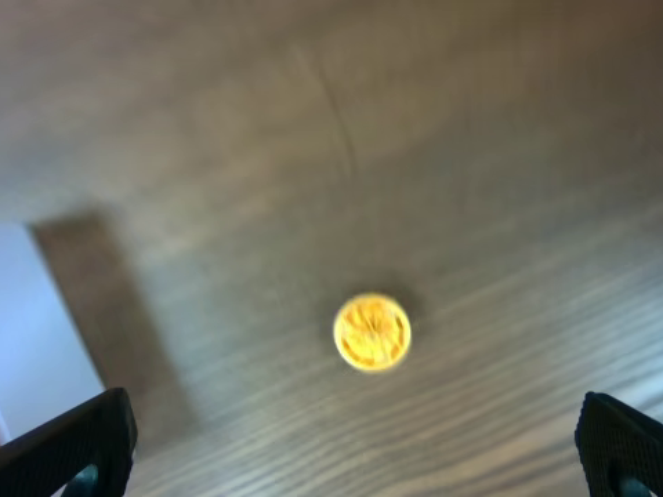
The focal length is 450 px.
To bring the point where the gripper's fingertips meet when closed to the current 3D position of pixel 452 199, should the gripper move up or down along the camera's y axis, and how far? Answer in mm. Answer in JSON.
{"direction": "up", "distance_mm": 70}

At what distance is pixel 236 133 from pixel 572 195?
0.805 feet

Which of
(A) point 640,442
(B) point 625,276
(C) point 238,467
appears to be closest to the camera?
(A) point 640,442

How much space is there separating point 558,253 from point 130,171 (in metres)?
0.317

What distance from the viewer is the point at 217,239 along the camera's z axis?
333 millimetres

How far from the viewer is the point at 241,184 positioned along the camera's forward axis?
1.087ft

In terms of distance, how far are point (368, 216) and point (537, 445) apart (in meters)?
0.205

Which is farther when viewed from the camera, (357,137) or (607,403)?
(357,137)

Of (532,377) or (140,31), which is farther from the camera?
(140,31)

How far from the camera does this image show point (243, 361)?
0.332 metres

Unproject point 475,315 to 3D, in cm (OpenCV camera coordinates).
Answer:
(10.4, 4.8, 31.5)

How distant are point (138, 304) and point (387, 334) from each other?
18.5 cm

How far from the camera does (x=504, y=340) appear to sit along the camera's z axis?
31.3 centimetres

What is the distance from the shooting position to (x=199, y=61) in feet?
1.094

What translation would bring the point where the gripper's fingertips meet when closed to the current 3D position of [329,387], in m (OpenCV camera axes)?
(-0.007, 0.066, 0.231)

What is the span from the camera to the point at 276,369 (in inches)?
12.99

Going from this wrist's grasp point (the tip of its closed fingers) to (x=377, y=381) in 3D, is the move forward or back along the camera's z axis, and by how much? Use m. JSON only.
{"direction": "forward", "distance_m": 0.228}

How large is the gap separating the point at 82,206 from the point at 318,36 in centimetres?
21.5

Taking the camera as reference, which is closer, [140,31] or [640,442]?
[640,442]

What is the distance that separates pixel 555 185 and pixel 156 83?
29.9 cm

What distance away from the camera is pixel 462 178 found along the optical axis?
1.033 ft

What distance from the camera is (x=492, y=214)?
12.31 inches

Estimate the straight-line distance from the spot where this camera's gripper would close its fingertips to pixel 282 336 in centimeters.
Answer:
24.0

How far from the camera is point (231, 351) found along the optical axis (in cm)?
33.3

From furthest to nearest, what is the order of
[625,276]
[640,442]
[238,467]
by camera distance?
[238,467], [625,276], [640,442]

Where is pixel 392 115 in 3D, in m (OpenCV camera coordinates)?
(0.045, -0.096, 0.319)

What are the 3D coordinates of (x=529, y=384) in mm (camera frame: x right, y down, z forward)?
(142, 97, 311)
